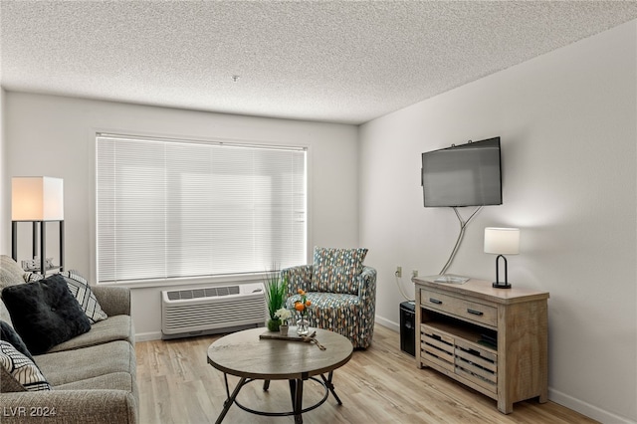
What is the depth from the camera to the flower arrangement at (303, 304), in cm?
276.9
